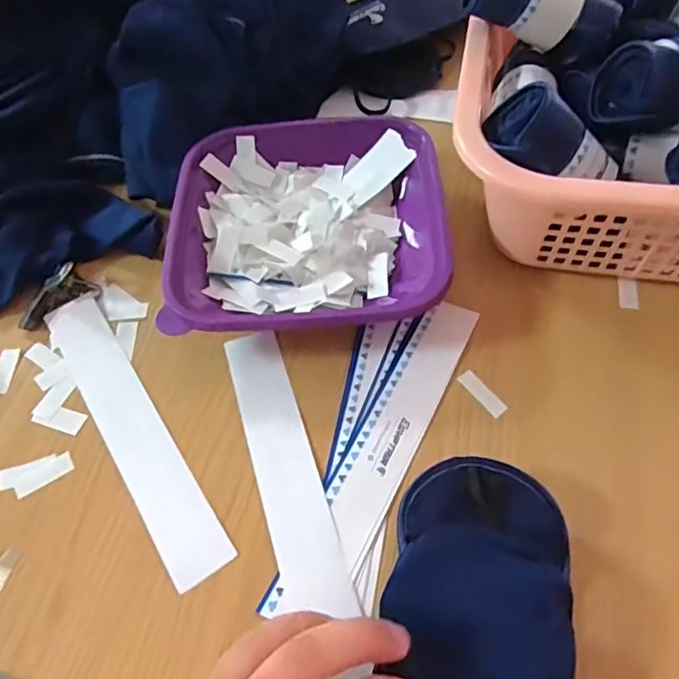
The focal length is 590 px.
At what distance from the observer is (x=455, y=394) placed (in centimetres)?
35.8

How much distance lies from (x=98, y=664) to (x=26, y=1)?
469 mm

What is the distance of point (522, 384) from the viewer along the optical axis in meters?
0.362

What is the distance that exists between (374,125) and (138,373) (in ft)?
0.811

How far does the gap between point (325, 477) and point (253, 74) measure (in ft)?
1.076

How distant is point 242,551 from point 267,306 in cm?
15.3

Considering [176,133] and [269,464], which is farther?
[176,133]

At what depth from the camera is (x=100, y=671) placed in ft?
0.962

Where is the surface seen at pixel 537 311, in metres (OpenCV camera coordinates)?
(0.131, -0.018, 0.388)

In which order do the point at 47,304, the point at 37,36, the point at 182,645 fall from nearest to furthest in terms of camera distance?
the point at 182,645 → the point at 47,304 → the point at 37,36

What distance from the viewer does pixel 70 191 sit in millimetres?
459

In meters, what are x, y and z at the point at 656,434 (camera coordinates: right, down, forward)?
(0.182, 0.054, 0.336)

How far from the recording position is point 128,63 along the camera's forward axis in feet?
1.450

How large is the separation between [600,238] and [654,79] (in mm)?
97

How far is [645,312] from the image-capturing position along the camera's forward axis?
0.379 meters

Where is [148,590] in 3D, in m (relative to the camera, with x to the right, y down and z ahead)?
(-0.101, 0.133, 0.310)

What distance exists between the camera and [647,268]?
369 mm

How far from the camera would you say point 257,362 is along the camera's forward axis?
1.260ft

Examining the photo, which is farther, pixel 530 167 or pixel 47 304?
pixel 47 304

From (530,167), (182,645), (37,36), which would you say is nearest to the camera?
(182,645)

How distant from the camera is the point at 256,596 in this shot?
30.5cm

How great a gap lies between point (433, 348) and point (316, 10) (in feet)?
1.046
